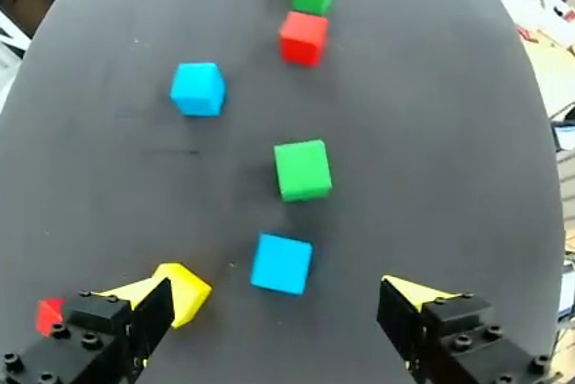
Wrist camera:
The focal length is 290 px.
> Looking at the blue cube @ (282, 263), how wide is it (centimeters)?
3.2
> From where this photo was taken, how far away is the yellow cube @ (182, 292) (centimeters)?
15.9
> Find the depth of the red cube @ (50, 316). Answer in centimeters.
15.3
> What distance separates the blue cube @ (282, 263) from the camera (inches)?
6.2
